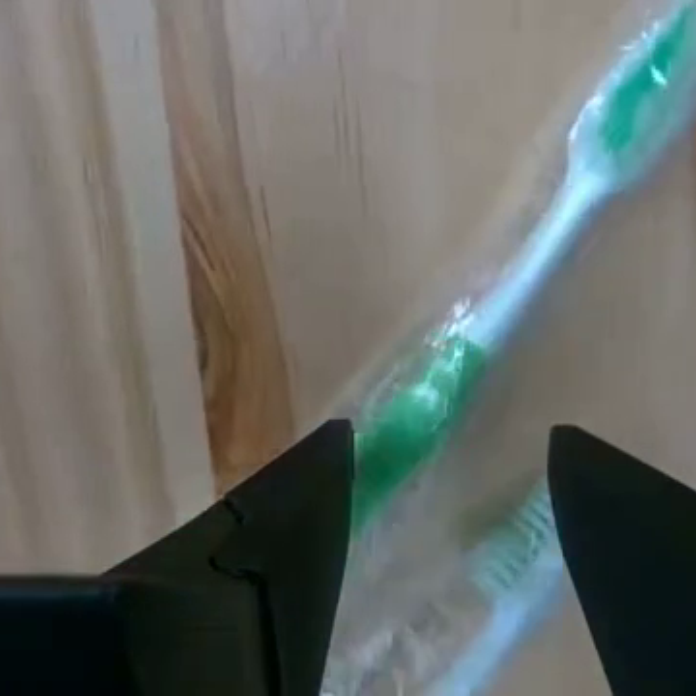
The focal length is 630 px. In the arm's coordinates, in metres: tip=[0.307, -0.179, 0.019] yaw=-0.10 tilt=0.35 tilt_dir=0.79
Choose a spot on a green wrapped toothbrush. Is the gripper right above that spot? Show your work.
Green wrapped toothbrush: at (422, 408)
Going straight down, the gripper lands at: (443, 453)
Gap right in the picture ≈ -0.004 m
Gap up in the picture ≈ 0.009 m
Picture right, in the arm's axes = (cos(yaw), sin(yaw)) = (cos(-0.10), sin(-0.10)) = (0.995, -0.100)
Picture up, in the arm's axes = (-sin(yaw), cos(yaw)) = (0.100, 0.995)
Move = gap right * picture right + gap up * picture up = -0.004 * (0.995, -0.100) + 0.009 * (0.100, 0.995) = (-0.003, 0.009) m
Goal = tip + move = (0.307, -0.179) + (-0.003, 0.009) = (0.304, -0.170) m
Distance to move = sqrt((-0.003)^2 + 0.009^2) = 0.009 m
Lined up (within 0.02 m)? 0.009 < 0.02, so yes
